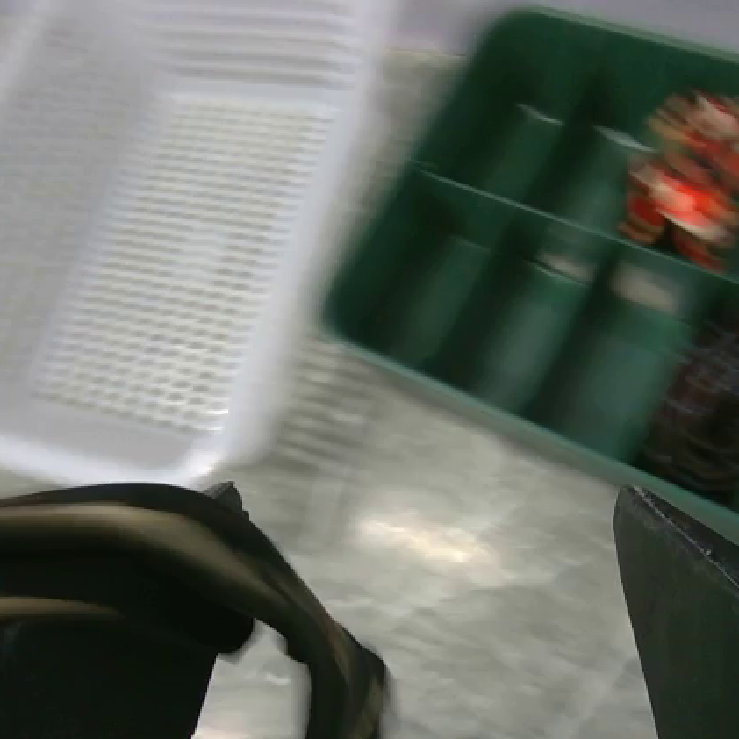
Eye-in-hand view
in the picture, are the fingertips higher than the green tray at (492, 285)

no

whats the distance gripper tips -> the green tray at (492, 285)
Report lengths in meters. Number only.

0.290

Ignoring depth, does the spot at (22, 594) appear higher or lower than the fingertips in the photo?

lower

